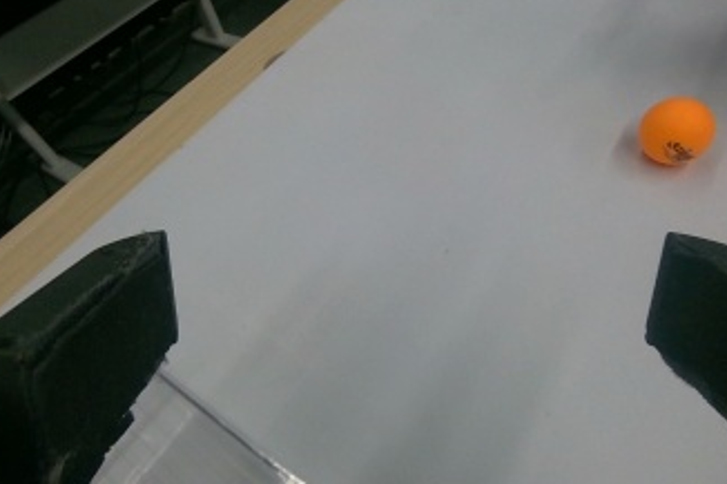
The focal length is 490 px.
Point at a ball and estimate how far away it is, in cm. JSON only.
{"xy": [679, 132], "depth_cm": 28.0}
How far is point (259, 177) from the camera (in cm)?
36.7
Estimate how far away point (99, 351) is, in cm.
6.4
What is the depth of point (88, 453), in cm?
6.1
